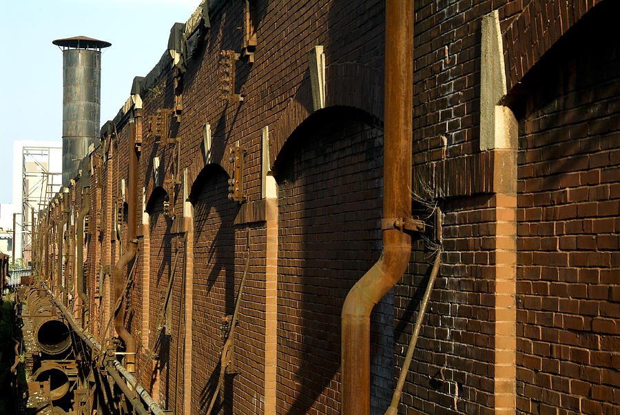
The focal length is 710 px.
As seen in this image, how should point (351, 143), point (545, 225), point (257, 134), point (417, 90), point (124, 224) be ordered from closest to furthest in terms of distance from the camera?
point (545, 225) < point (417, 90) < point (351, 143) < point (257, 134) < point (124, 224)

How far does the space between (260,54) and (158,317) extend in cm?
758

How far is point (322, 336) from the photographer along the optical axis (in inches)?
255

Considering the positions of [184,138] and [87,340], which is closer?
[184,138]

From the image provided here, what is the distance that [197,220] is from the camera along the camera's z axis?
11383 mm

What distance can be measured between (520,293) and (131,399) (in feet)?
32.0

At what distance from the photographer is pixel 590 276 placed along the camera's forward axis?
11.1 ft

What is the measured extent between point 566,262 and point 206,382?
7.64 meters

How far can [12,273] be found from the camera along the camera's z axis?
65250 millimetres

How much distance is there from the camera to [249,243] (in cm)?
831

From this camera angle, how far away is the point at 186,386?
11188 millimetres

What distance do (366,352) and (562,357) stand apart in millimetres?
1431

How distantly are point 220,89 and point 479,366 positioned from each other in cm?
601

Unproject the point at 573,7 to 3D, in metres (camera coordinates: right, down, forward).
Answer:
(1.26, -0.95, 3.37)

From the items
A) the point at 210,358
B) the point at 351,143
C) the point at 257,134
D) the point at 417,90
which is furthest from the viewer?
the point at 210,358

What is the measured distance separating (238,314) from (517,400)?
17.2 ft

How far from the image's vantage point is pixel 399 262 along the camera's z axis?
446 centimetres

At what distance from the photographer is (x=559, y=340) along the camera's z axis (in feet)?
11.7

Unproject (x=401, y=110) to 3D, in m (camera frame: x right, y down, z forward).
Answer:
(0.58, -0.61, 4.45)

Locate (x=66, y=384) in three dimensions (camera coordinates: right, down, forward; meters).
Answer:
(-8.07, 5.85, 23.41)

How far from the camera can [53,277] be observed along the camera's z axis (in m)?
41.9
